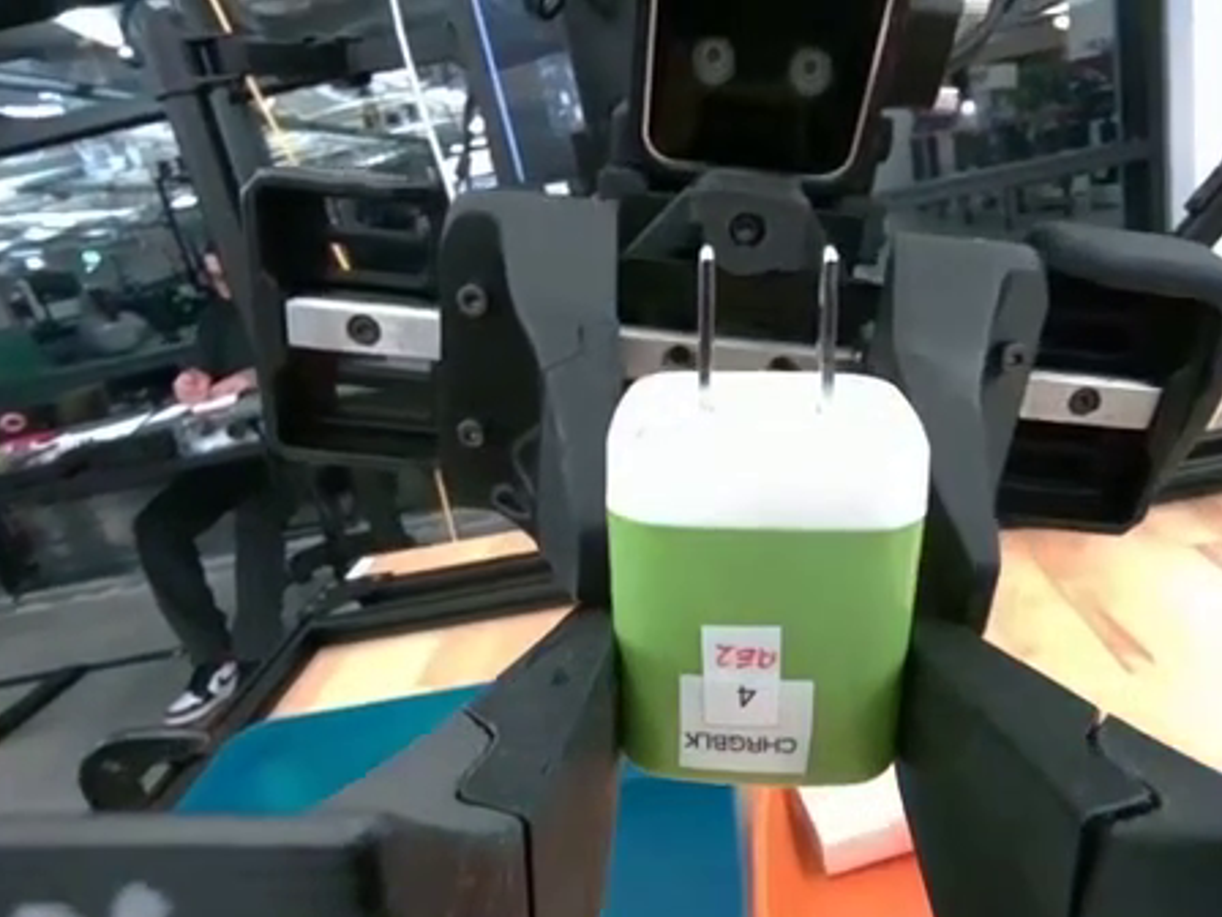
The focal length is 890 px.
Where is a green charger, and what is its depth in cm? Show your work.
Location: (767, 579)
Edges: (609, 525), (923, 525)
Apparent size = 923 − 609 = 314 px
Actual size ≈ 3.1 cm
Distance = focal length × actual size / apparent size = 890 × 3.1 / 314 = 8.8 cm
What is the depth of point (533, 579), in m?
0.678
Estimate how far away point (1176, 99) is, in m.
3.199
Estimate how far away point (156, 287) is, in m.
3.093
